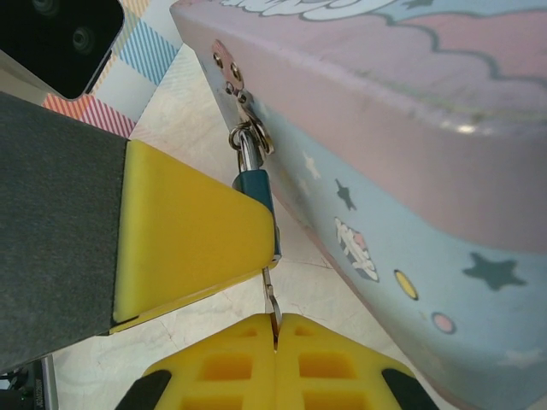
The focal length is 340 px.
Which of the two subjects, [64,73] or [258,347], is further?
[64,73]

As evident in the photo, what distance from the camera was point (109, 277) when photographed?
62mm

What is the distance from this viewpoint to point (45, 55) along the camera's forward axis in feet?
0.36

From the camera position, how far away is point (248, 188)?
101 mm

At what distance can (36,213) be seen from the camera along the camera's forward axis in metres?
0.06

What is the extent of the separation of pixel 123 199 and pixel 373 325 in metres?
0.13

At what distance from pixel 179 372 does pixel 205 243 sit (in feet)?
0.08

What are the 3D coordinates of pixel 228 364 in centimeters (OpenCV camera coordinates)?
(-0.9, 3.5, 7.3)

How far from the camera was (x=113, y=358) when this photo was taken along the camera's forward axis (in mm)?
310

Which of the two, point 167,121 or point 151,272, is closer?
point 151,272

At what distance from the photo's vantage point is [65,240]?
0.06m

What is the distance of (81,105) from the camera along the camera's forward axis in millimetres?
617

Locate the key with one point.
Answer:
[270, 295]

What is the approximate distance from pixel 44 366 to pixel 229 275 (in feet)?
1.47

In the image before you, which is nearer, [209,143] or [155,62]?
[209,143]

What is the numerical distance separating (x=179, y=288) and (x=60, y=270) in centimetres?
2.2

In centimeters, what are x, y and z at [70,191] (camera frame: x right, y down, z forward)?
(-3.8, -0.3, 6.3)

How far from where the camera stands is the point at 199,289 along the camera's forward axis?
6.9 centimetres
